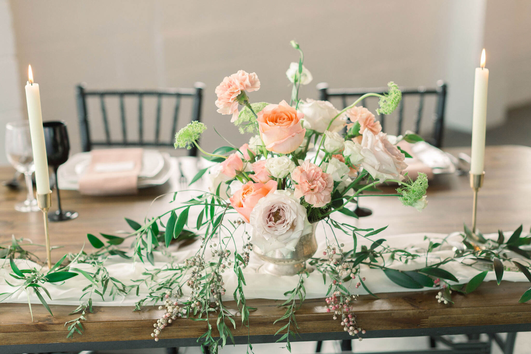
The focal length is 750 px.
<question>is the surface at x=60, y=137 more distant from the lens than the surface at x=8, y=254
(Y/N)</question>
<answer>Y</answer>
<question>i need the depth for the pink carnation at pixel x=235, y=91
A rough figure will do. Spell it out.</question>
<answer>one hundred eleven centimetres</answer>
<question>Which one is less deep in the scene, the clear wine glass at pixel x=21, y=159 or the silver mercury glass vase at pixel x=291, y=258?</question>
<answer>the silver mercury glass vase</answer>
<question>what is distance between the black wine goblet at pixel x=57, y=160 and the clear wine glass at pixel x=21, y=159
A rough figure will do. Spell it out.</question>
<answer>ten centimetres</answer>
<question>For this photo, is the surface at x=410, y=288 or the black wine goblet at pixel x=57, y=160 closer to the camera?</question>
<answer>the surface at x=410, y=288</answer>
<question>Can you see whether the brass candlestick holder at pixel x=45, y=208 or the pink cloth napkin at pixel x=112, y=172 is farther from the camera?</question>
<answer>the pink cloth napkin</answer>
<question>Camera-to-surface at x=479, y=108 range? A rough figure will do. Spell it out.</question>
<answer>one hundred twenty-seven centimetres</answer>
